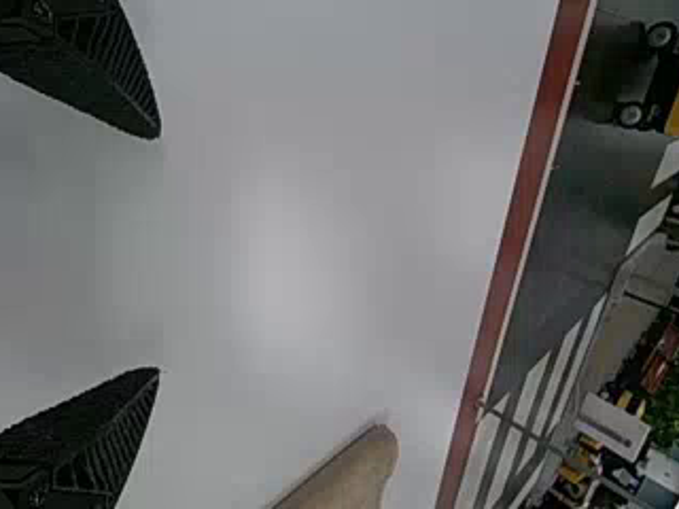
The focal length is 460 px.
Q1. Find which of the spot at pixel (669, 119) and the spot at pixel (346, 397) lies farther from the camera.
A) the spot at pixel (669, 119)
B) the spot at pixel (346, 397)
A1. A

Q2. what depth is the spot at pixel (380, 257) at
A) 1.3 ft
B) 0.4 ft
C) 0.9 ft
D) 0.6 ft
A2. A

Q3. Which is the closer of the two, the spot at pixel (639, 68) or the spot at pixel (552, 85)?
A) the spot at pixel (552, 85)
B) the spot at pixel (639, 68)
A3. A

